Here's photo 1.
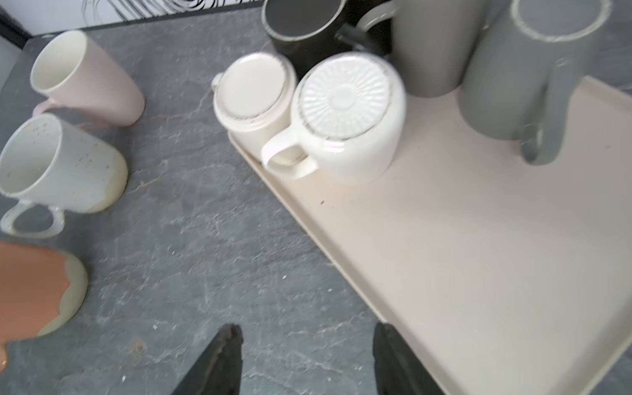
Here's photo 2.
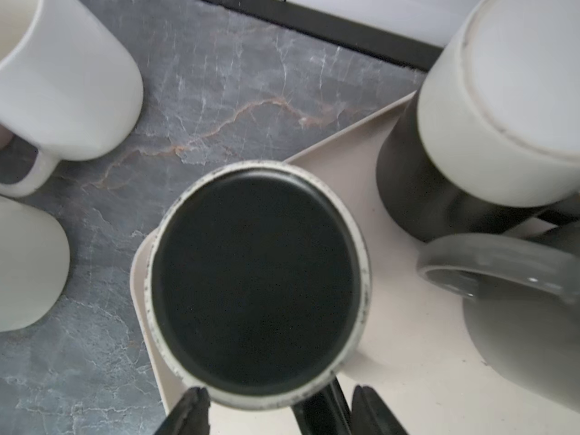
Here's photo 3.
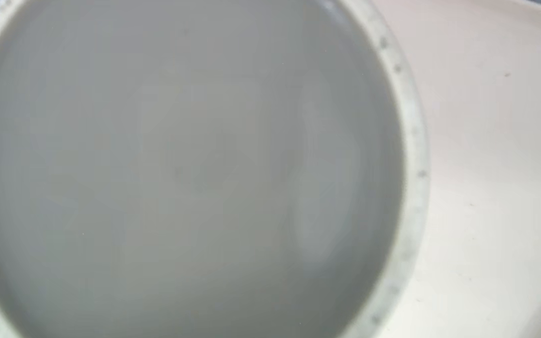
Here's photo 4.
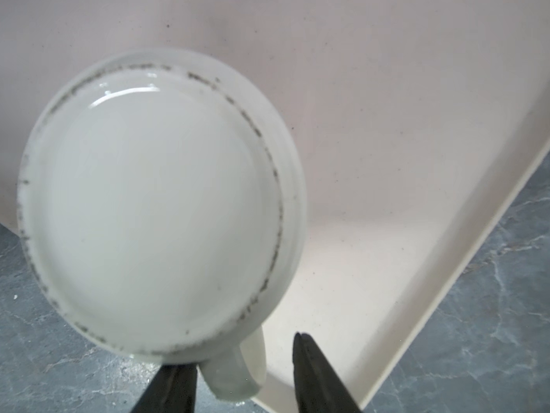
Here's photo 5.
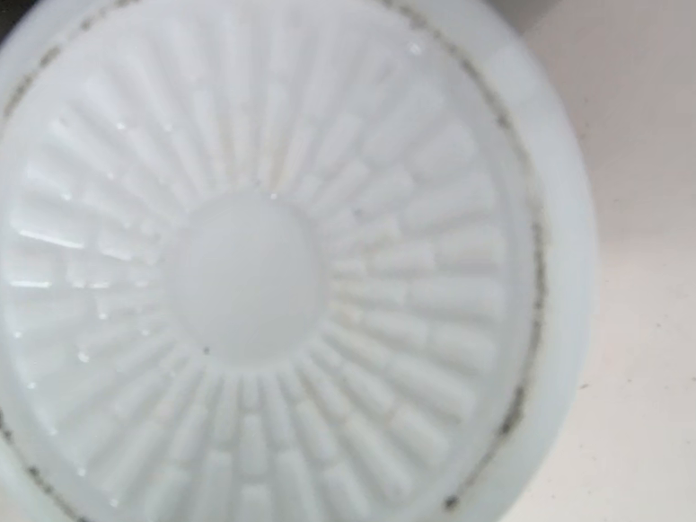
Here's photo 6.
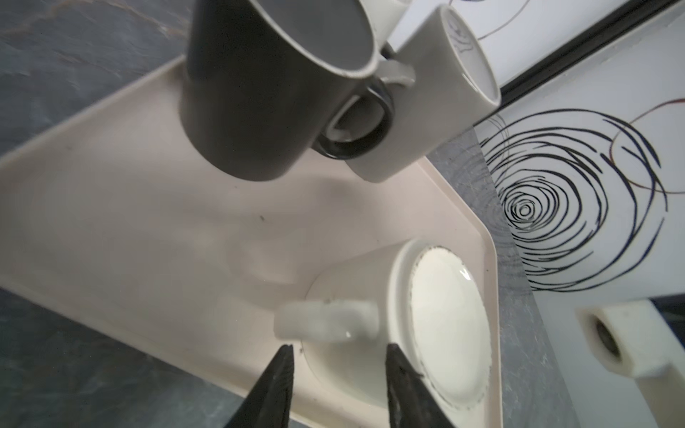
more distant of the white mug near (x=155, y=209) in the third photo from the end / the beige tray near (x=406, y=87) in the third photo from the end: the beige tray
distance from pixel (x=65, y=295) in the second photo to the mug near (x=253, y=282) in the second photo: 19.0 cm
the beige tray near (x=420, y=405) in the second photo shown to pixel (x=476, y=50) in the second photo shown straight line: 16.8 cm
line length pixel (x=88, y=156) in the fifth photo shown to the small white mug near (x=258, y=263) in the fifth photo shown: 2.5 cm
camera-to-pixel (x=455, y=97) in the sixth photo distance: 15.6 cm
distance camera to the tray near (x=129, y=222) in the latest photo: 11.9 cm
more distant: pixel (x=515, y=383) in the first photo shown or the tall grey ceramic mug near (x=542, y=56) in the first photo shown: pixel (x=515, y=383) in the first photo shown
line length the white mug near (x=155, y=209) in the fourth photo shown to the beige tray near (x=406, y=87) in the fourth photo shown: 13.7 cm
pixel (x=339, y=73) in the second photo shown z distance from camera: 22.8 cm
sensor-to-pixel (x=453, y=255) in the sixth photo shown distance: 13.9 cm
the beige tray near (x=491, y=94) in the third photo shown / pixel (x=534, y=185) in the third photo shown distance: 5.4 cm
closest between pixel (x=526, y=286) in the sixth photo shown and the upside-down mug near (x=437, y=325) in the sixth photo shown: the upside-down mug near (x=437, y=325) in the sixth photo shown
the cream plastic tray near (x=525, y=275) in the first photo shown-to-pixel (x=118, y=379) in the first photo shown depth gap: 6.2 cm
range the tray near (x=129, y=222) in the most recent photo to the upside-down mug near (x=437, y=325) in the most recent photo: 15.7 cm
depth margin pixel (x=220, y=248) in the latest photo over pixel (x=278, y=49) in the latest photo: 5.4 cm
